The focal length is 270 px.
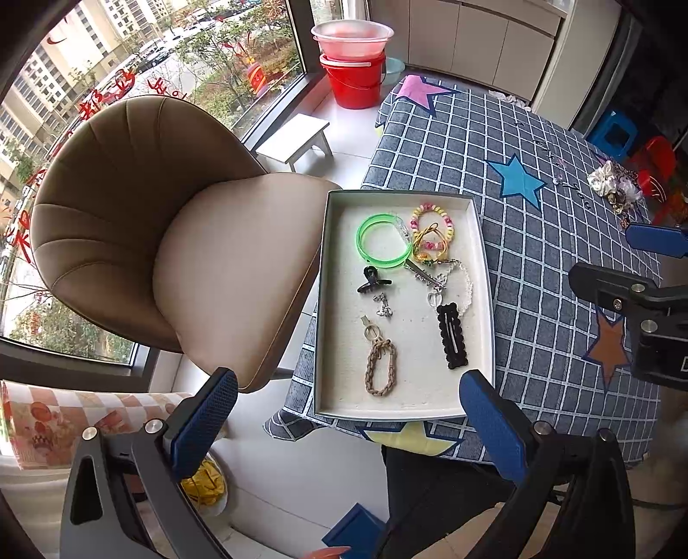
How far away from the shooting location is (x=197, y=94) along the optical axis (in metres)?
0.648

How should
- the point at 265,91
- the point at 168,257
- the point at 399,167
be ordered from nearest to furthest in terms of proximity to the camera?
the point at 399,167 < the point at 168,257 < the point at 265,91

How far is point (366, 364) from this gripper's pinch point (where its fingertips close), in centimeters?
19.3

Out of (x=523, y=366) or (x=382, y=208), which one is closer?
(x=523, y=366)

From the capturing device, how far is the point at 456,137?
0.412m

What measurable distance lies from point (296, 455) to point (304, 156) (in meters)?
1.295

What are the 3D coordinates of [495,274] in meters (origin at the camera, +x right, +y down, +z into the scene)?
(0.210, -0.027, 0.334)

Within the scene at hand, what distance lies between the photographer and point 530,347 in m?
0.301

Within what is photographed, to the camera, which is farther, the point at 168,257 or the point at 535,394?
the point at 168,257

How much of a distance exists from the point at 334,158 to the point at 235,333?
1.000 metres

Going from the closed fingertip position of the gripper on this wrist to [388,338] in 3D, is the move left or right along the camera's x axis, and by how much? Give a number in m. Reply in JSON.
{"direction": "right", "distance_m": 0.051}

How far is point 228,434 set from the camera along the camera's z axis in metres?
0.835

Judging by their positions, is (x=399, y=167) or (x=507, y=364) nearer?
(x=507, y=364)

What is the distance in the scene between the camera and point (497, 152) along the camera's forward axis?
1.303ft

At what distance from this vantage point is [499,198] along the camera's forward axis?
369mm

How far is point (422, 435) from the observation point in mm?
284

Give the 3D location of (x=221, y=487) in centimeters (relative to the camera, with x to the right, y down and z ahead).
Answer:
(-47.4, 73.4, 72.0)

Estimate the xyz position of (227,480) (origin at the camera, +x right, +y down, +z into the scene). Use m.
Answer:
(-0.470, 0.731, 0.773)

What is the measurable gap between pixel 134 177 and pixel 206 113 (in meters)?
0.220

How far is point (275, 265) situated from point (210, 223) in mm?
219

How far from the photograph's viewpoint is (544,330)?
0.997ft

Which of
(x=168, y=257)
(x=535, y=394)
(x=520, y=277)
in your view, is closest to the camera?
(x=535, y=394)

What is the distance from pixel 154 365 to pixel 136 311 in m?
0.507

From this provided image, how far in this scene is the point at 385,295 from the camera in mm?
336

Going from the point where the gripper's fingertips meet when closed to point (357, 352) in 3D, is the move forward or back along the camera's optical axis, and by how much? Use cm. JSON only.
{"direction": "forward", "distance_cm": 19.0}

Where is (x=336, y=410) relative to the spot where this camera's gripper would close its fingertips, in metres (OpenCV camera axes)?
(-0.013, 0.107, 0.171)

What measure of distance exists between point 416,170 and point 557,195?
29.1 cm
